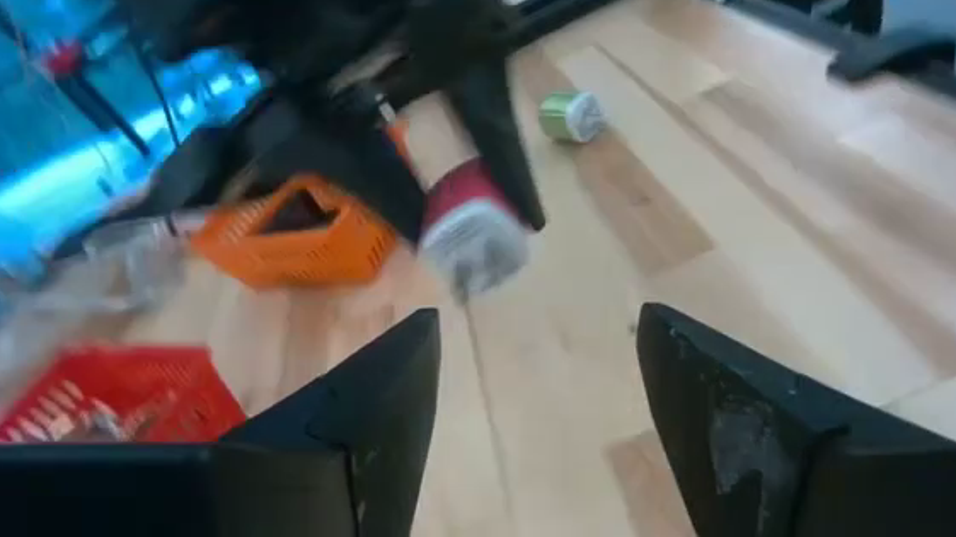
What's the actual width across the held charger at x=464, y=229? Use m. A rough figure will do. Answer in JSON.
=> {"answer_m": 0.03}
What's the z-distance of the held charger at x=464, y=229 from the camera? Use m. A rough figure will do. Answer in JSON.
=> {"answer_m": 0.16}
